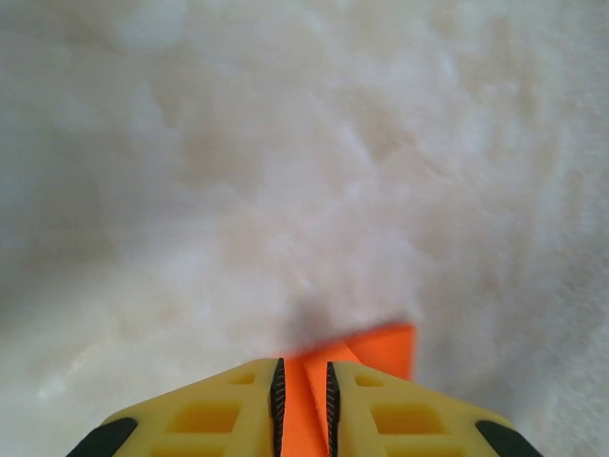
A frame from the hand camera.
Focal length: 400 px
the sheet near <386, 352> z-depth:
192 mm.
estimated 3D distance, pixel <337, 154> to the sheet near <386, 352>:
97 mm.
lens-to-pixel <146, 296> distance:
120 mm.
